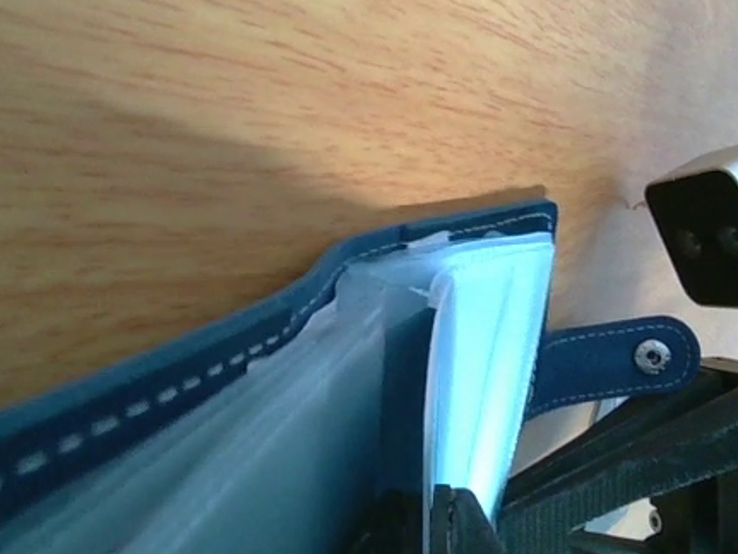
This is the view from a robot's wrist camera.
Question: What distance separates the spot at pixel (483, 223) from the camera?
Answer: 12.8 centimeters

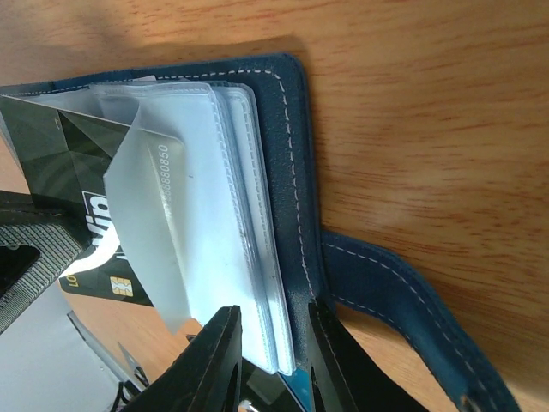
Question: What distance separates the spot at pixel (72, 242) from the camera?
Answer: 11.4 centimeters

